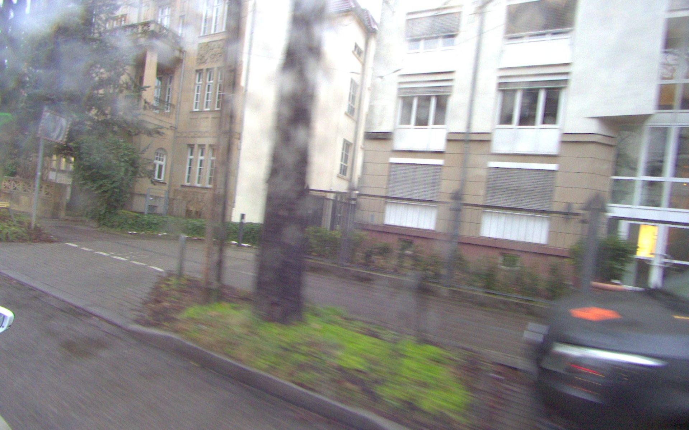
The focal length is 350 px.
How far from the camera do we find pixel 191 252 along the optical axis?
9.90 metres

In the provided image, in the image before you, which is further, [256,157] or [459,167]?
[256,157]

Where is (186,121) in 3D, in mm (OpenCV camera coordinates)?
(-8952, -5560, 19839)

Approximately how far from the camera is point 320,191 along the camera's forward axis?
8975 millimetres

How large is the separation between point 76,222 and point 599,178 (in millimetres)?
19535

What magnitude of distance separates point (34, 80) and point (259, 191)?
10.3 meters

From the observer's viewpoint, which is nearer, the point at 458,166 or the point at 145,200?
the point at 458,166

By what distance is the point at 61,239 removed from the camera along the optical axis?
9736 mm

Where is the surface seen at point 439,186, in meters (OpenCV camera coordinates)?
(3.55, -1.40, 13.53)

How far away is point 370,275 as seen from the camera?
8149 mm

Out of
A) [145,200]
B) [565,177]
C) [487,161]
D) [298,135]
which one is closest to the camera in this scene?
[298,135]

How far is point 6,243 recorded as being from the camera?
27.5 feet

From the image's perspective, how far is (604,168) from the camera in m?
11.5

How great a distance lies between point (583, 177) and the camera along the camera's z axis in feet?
37.5

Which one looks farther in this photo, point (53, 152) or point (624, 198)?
point (53, 152)

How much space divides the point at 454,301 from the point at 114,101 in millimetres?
17342

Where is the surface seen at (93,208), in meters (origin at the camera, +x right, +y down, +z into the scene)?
(-8.96, -0.57, 12.58)

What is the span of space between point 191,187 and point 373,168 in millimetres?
10702

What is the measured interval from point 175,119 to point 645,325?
2228 centimetres

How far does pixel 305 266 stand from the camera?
4.52 meters

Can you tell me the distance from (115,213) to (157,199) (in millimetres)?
6854

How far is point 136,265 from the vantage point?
24.9ft

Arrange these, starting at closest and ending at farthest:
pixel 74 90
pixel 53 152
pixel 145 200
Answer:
1. pixel 74 90
2. pixel 53 152
3. pixel 145 200
